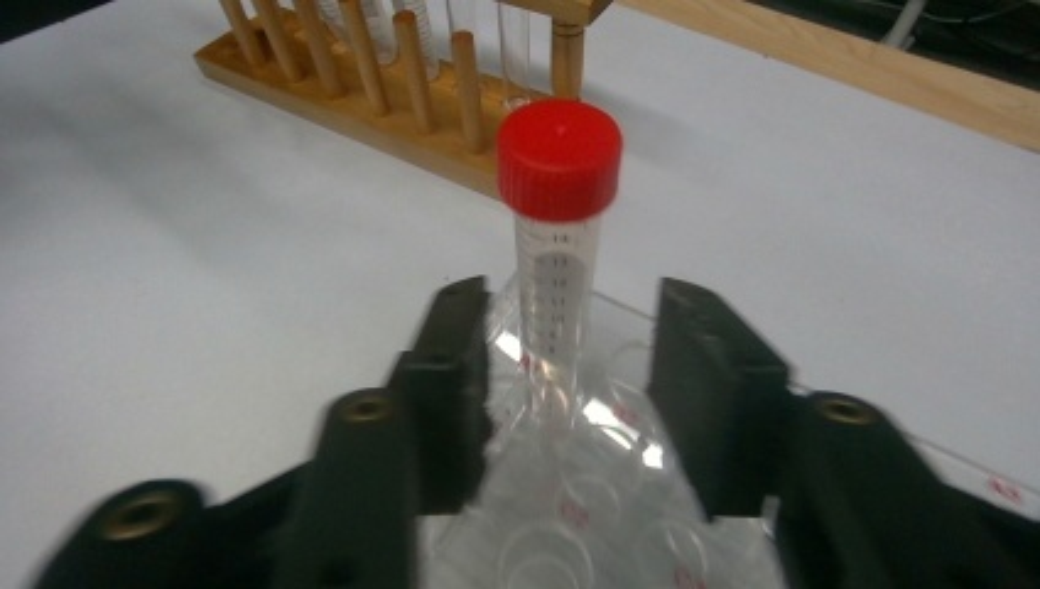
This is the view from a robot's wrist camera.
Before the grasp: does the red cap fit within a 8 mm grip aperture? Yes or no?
no
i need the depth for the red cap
approximately 86 mm
